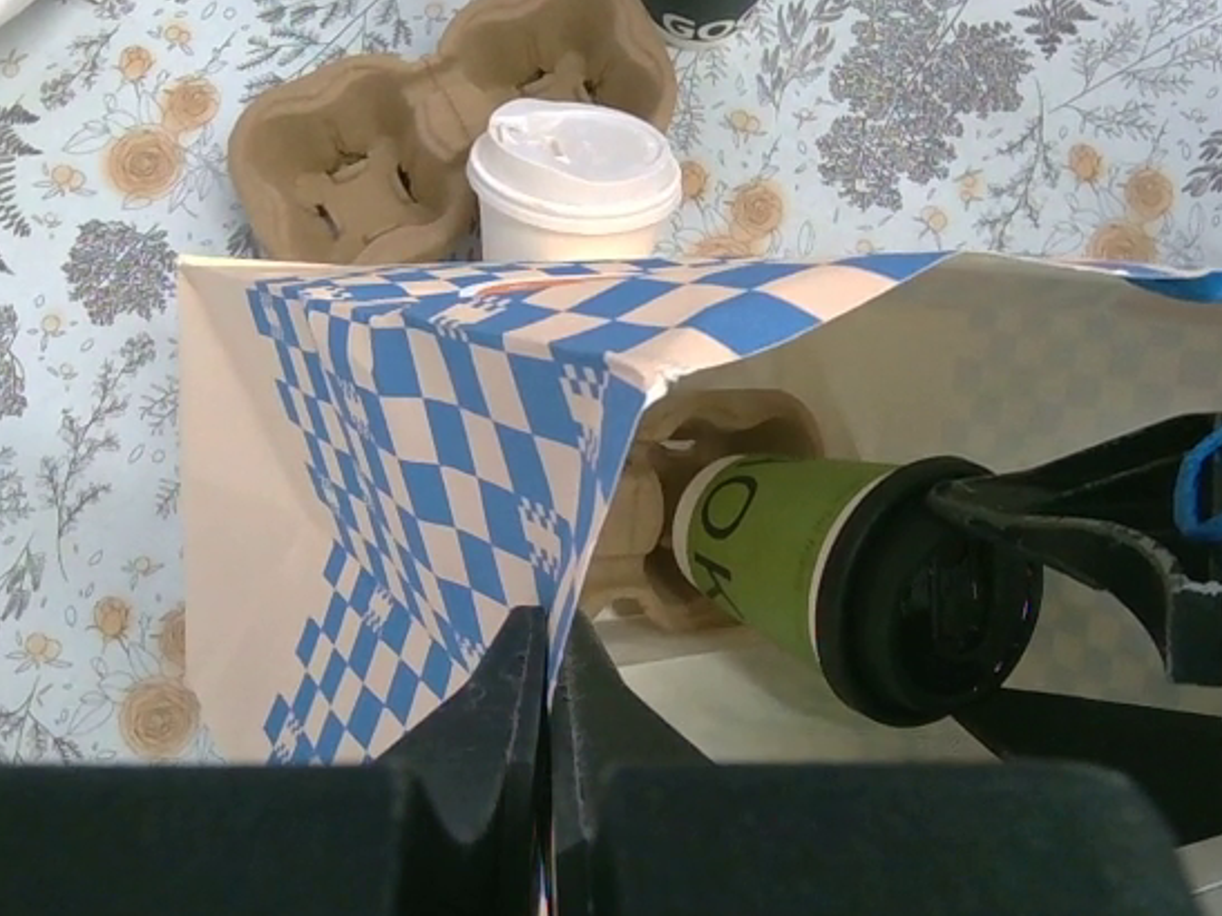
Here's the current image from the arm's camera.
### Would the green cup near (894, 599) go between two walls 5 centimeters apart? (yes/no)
No

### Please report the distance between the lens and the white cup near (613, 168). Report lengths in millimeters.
394 millimeters

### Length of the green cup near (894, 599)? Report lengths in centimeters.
11.6 centimeters

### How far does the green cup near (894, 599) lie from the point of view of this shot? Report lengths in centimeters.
29.2 centimeters

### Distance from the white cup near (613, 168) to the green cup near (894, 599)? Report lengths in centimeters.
21.1 centimeters

